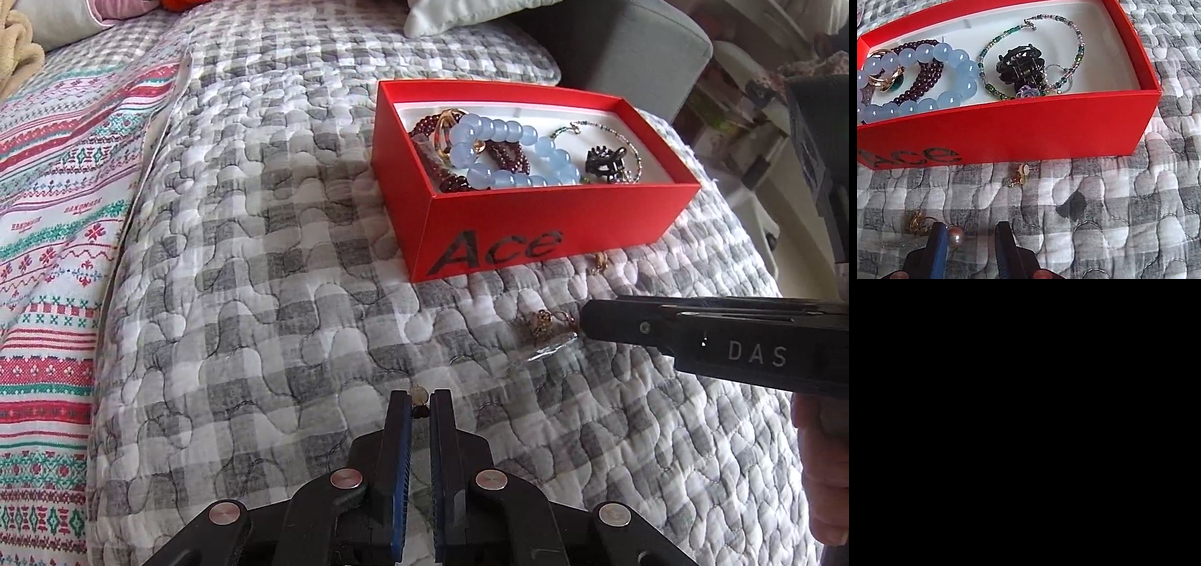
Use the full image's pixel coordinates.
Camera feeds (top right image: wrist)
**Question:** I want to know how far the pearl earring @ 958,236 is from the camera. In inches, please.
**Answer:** 5 in

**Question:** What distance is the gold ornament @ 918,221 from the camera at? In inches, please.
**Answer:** 5 in

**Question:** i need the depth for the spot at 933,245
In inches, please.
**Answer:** 4 in

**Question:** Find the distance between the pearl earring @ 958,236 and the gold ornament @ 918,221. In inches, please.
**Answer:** 1 in

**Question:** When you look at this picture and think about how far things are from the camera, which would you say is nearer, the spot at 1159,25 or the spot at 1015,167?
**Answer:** The spot at 1015,167

